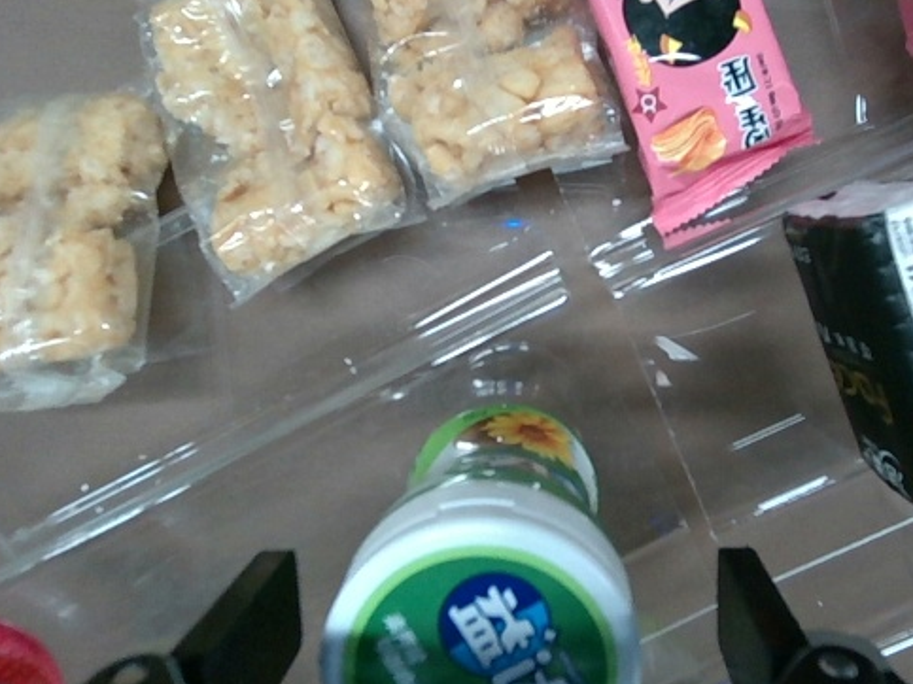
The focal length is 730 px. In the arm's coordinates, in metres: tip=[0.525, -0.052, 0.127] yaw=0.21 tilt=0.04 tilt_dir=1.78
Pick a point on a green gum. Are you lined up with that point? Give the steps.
Green gum: pixel (484, 630)
Where the gripper would land: (514, 557)
Offset right in the picture ≈ -0.003 m
Offset up in the picture ≈ 0.003 m
Picture right, in the arm's axes = (cos(yaw), sin(yaw)) = (cos(0.21), sin(0.21)) = (0.978, 0.208)
Picture up, in the arm's axes = (-sin(yaw), cos(yaw)) = (-0.208, 0.978)
Move = offset right · picture right + offset up · picture up = -0.003 · (0.978, 0.208) + 0.003 · (-0.208, 0.978) = (-0.004, 0.002) m
Goal = tip + move = (0.525, -0.052) + (-0.004, 0.002) = (0.521, -0.050) m
Distance to move = √((-0.004)² + 0.002²) = 0.004 m
Lined up (within 0.02 m)? 0.004 < 0.02, so yes
